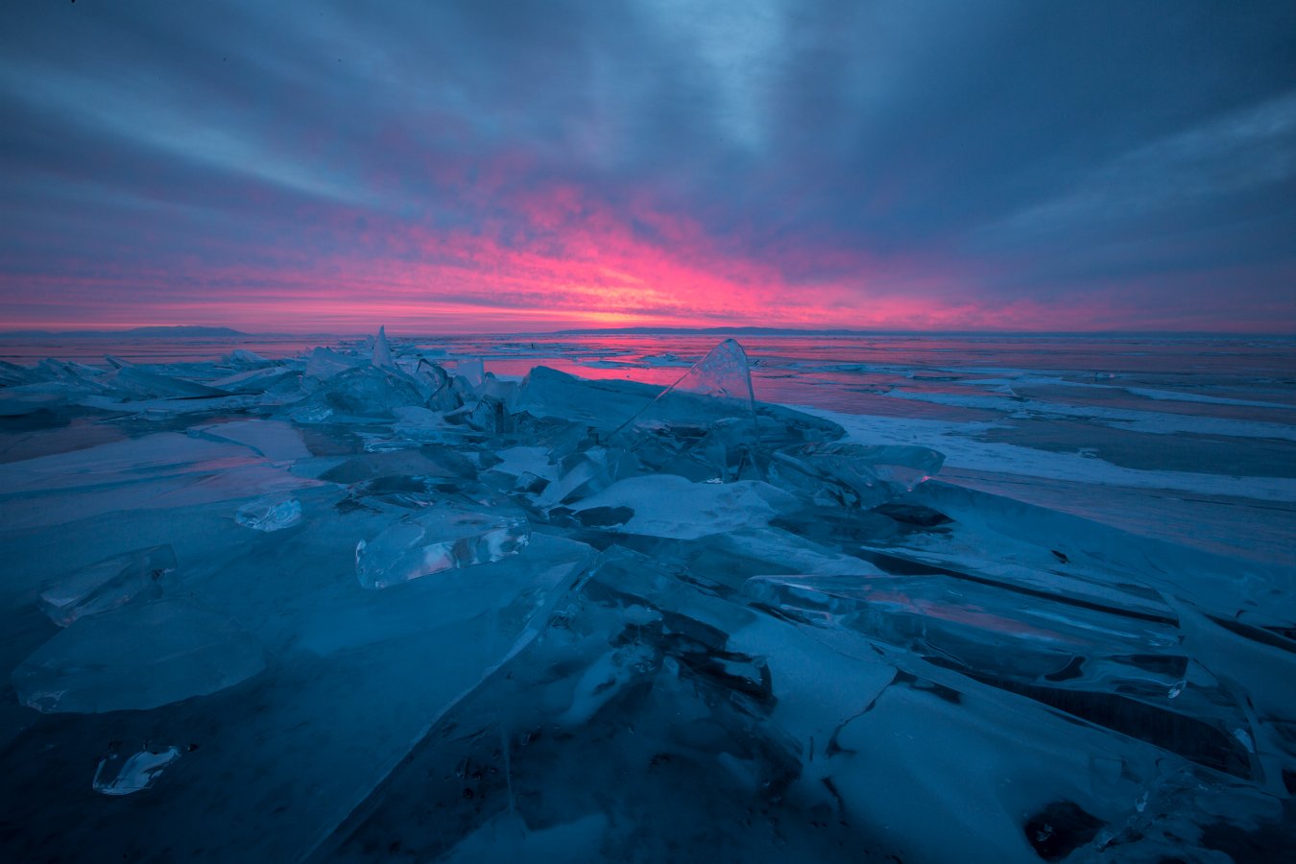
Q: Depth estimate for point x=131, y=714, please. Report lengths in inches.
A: 42.6in
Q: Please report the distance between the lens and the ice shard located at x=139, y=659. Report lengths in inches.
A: 44.6in
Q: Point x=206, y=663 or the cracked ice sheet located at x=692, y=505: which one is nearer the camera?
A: point x=206, y=663
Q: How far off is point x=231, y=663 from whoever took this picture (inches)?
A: 46.3in
